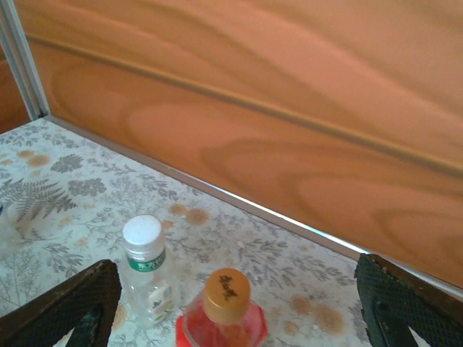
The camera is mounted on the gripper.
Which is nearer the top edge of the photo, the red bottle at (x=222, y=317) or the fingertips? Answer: the fingertips
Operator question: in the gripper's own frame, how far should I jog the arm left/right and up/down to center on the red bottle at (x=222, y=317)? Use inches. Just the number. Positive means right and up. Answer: [-0.3, -3.0]
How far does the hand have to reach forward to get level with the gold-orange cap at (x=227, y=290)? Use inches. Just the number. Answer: 1.9
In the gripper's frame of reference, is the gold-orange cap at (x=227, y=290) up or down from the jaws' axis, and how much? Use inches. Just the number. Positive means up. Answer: -2.6
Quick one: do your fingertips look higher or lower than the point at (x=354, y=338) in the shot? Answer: higher
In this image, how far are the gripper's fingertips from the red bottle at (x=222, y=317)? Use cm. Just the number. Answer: 8.6
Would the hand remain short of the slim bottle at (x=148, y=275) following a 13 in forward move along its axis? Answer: nope
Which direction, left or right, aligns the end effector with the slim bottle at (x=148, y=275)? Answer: left
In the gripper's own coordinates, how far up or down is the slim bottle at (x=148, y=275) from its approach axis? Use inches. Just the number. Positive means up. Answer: -6.0
